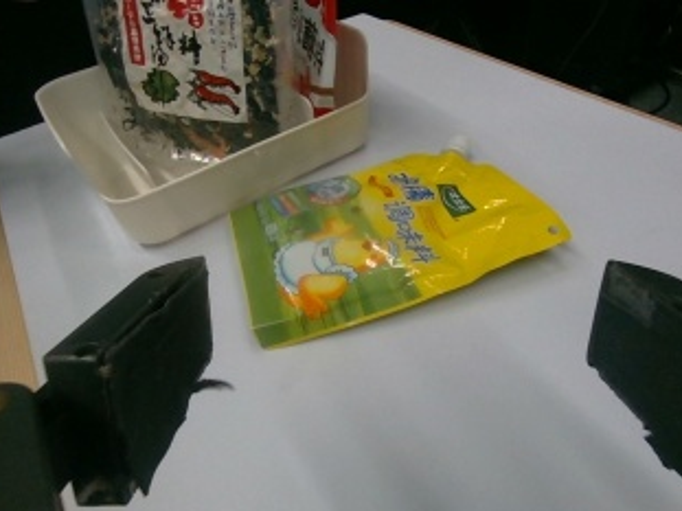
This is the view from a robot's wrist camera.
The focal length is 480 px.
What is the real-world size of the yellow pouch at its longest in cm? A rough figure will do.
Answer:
20
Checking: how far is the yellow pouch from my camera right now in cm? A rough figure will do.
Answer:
31
